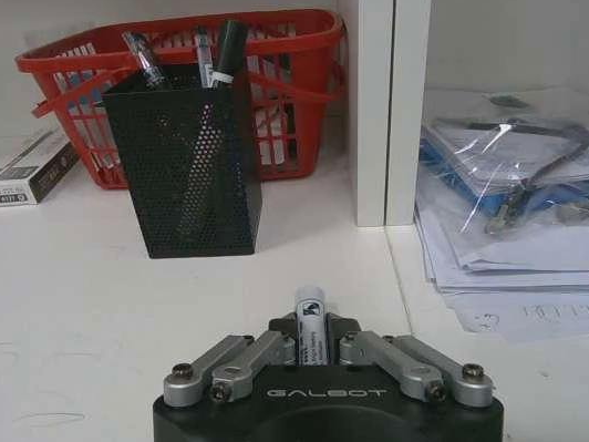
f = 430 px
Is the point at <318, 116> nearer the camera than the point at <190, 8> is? yes
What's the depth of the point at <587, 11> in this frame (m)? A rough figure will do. about 0.44 metres
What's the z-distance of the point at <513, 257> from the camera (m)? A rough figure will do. about 0.24 metres
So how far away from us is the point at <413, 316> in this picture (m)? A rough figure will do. about 0.23 metres
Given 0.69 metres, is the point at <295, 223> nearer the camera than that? yes
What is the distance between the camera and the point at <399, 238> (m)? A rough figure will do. about 0.29 metres
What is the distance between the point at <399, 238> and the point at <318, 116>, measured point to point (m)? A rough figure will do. about 0.12 metres
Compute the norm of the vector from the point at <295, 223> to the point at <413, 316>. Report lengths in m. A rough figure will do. about 0.12 metres
